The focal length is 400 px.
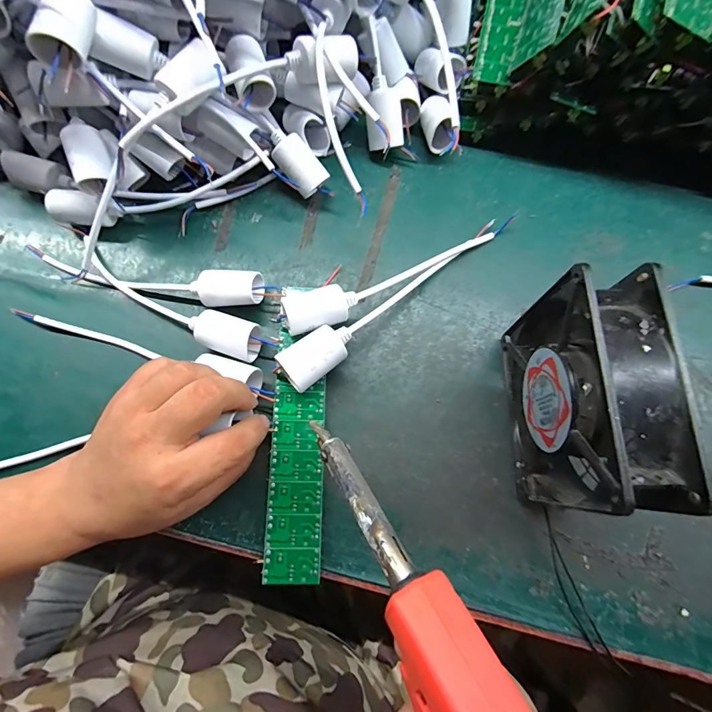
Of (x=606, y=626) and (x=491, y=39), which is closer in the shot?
(x=606, y=626)

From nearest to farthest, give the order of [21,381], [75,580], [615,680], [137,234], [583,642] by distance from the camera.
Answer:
[583,642], [21,381], [137,234], [75,580], [615,680]

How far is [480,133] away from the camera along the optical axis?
0.356 meters

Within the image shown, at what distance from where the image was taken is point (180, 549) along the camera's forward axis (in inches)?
16.14

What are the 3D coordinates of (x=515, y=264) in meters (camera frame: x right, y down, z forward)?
(0.132, -0.076, 0.329)

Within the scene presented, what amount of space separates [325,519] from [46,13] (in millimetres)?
358

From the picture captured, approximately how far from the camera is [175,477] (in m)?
0.212

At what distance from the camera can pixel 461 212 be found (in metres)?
0.342

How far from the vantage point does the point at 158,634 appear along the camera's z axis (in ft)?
1.005

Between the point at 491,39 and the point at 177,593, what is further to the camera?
the point at 177,593

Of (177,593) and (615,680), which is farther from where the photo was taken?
(615,680)

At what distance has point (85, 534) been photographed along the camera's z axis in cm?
23.2

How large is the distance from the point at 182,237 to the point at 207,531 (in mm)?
235

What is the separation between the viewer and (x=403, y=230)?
1.108ft

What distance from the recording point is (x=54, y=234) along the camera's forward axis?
34.2 cm

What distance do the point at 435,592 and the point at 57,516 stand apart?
0.699 feet

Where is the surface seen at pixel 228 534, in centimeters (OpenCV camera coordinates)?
(-8.7, 12.2, 27.2)

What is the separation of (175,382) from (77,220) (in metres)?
0.215

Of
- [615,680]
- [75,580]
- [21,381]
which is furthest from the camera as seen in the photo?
[615,680]

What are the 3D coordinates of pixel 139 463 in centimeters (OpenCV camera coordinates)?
(-11.6, 5.8, 21.3)

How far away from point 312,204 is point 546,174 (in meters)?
0.208

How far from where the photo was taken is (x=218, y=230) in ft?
1.116

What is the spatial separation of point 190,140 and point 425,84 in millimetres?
208
